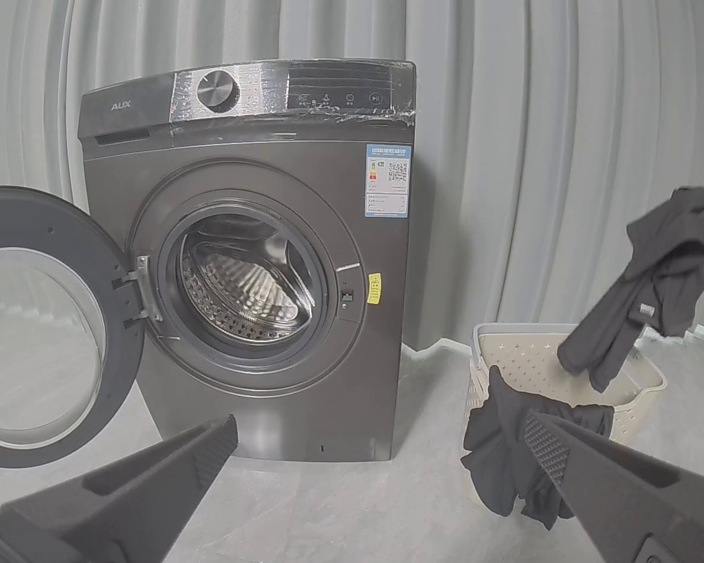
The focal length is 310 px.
In this image, the depth of the spot at pixel (614,102) is roughly 714 millimetres.
The camera's distance to the spot at pixel (566,186) comes out to 880 millimetres.
Seen from the camera, the spot at pixel (569,114) lies at a depth of 763 millimetres.
In this image, the depth of the spot at pixel (318,499) is roughly 617 millimetres.
The real-world distance between the spot at pixel (569,114) and the spot at pixel (477,42) is approximately 384 millimetres.
Relative to the camera, the spot at pixel (477,42) sits at a depth of 774 millimetres.
